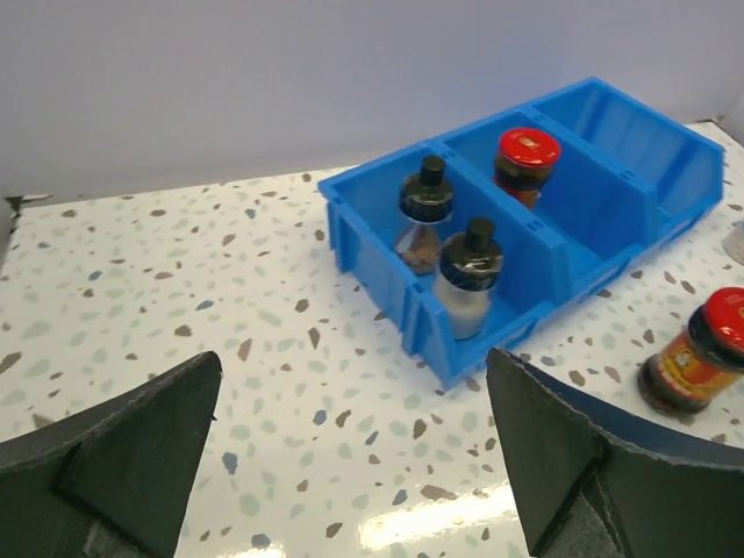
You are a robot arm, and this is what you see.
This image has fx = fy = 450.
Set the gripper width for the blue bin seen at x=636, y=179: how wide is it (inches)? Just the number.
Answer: 9.7
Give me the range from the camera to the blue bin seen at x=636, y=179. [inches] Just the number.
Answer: 19.9
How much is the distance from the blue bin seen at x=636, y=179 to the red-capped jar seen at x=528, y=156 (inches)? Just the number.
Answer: 5.3
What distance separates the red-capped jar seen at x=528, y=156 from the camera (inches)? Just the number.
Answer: 18.8
